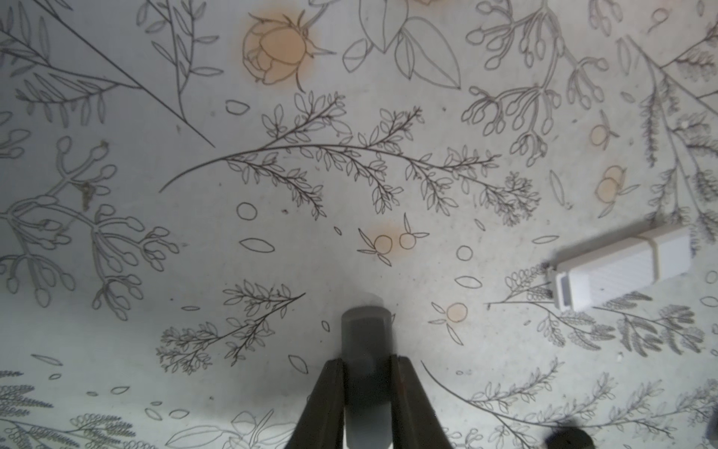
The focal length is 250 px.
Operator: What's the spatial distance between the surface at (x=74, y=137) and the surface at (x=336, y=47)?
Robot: approx. 3.1 inches
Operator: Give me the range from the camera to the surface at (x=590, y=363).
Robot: approx. 4.2 inches
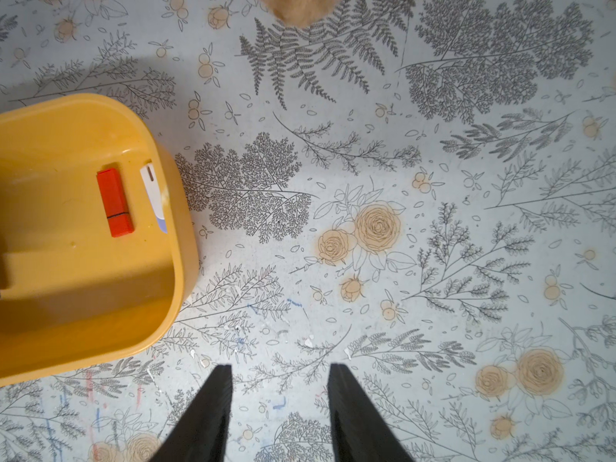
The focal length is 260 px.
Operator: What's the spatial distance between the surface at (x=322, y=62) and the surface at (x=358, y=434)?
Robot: approx. 9.6 inches
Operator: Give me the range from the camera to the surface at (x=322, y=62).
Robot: approx. 9.0 inches
